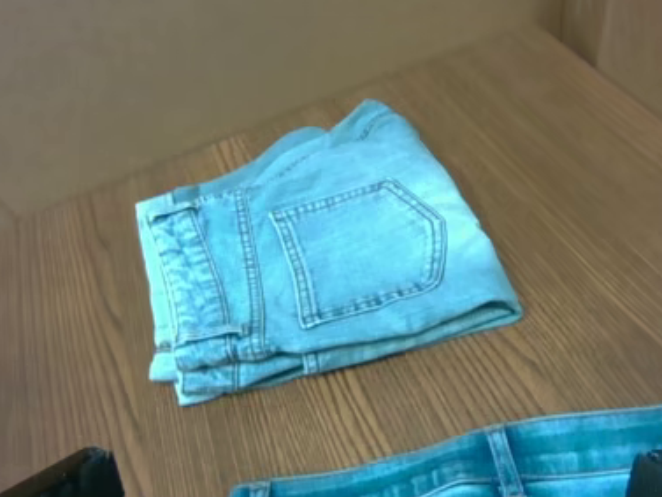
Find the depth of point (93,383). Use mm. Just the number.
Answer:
462
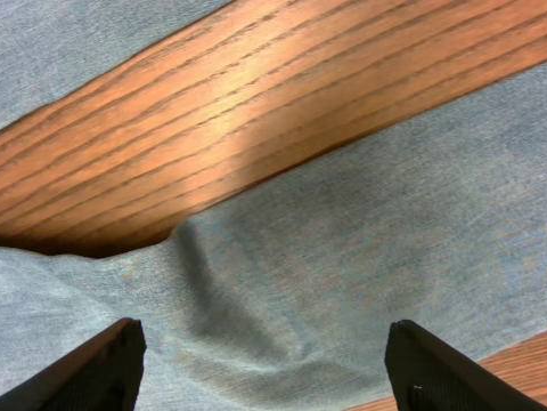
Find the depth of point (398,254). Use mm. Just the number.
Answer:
207
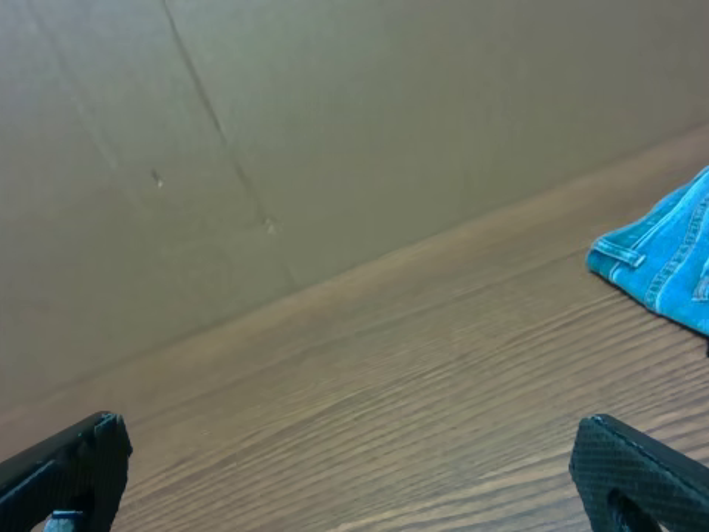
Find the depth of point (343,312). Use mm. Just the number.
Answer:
549
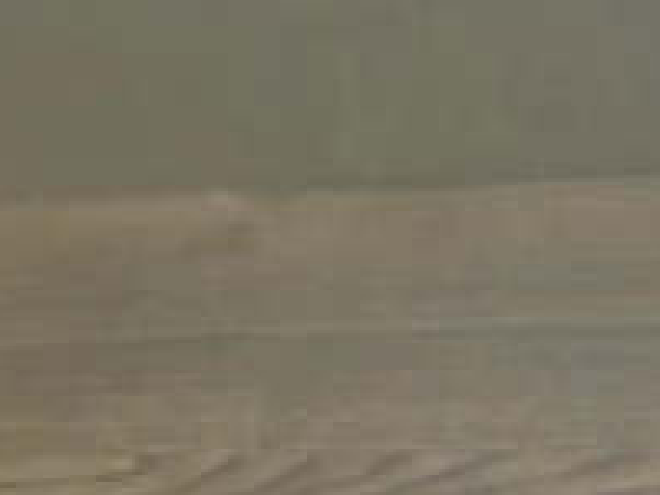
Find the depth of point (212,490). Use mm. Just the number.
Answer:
377
